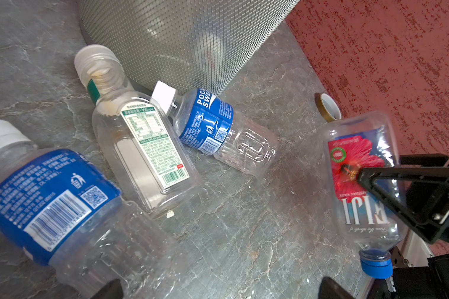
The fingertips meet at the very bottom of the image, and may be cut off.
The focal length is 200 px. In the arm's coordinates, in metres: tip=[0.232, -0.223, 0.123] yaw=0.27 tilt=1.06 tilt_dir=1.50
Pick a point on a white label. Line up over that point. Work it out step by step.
White label: pixel (142, 118)
Spot straight below the gripper: (153, 292)
Gap right in the image ≈ -0.044 m
Gap up in the image ≈ 0.123 m
Image right, in the arm's axes = (cos(yaw), sin(yaw)) = (cos(0.27), sin(0.27)) = (0.964, 0.267)
Image up, in the arm's axes = (-sin(yaw), cos(yaw)) = (-0.267, 0.964)
Move = gap right × image right + gap up × image up = -0.044 × (0.964, 0.267) + 0.123 × (-0.267, 0.964) = (-0.075, 0.107) m
Goal = tip + move = (0.232, -0.223) + (-0.075, 0.107) = (0.157, -0.116) m
Length of the move = √((-0.075)² + 0.107²) = 0.131 m
Lined up already (within 0.02 m)? 0.131 ≥ 0.02, so no
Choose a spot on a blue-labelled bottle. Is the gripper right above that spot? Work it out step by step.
Blue-labelled bottle: pixel (54, 204)
Spot straight below the gripper: (153, 292)
Gap right in the image ≈ -0.080 m
Gap up in the image ≈ 0.043 m
Image right, in the arm's axes = (cos(yaw), sin(yaw)) = (cos(0.27), sin(0.27)) = (0.964, 0.267)
Image up, in the arm's axes = (-sin(yaw), cos(yaw)) = (-0.267, 0.964)
Move = gap right × image right + gap up × image up = -0.080 × (0.964, 0.267) + 0.043 × (-0.267, 0.964) = (-0.089, 0.020) m
Goal = tip + move = (0.232, -0.223) + (-0.089, 0.020) = (0.143, -0.203) m
Length of the move = √((-0.089)² + 0.020²) = 0.091 m
Lined up (within 0.02 m)? 0.091 ≥ 0.02, so no
